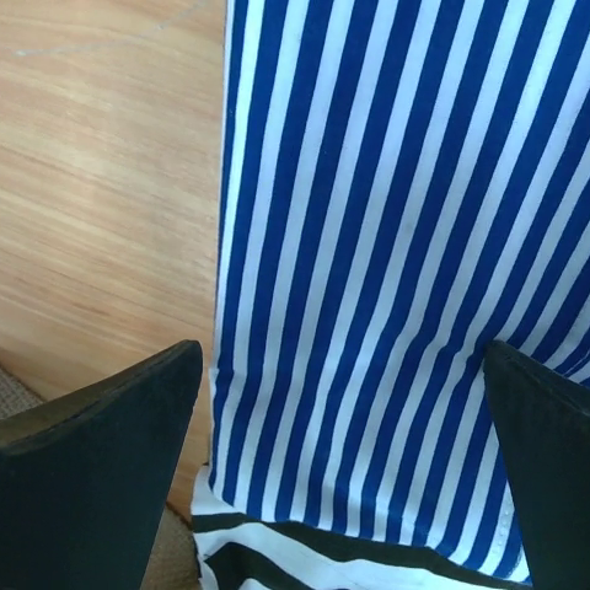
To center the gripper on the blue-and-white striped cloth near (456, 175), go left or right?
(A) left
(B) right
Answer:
B
